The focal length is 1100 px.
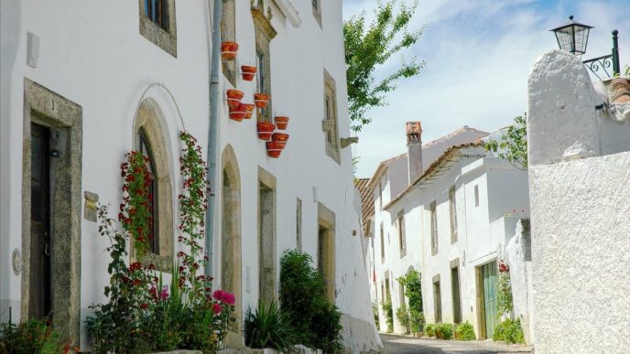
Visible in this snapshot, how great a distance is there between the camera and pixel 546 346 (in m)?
10.6

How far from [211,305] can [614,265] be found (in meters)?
3.84

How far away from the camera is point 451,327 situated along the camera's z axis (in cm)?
3103

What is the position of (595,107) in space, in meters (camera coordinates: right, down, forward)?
(2.67, -0.66, 10.50)

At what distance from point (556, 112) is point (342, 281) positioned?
1044 cm

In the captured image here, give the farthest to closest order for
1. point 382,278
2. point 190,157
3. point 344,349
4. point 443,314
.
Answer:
1. point 382,278
2. point 443,314
3. point 344,349
4. point 190,157

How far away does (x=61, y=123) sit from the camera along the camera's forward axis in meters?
8.44

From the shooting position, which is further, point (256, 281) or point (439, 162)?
point (439, 162)

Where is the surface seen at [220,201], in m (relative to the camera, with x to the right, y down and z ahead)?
(-1.07, 0.28, 12.46)

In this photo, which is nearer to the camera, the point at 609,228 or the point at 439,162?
the point at 609,228

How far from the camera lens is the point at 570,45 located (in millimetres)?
12961

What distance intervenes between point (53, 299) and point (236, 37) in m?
6.07

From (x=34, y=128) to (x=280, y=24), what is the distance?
29.1ft

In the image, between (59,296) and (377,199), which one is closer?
(59,296)

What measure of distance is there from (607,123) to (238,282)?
4.99m

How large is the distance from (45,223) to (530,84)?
4826 millimetres

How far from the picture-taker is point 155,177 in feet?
35.6

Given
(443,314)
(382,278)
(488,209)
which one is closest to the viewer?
(488,209)

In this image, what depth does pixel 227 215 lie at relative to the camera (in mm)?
13359

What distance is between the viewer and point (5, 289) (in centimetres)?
736

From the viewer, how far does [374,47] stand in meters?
28.6

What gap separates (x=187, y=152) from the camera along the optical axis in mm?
11547

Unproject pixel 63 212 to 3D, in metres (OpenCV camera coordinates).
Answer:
(-1.93, 0.27, 8.50)
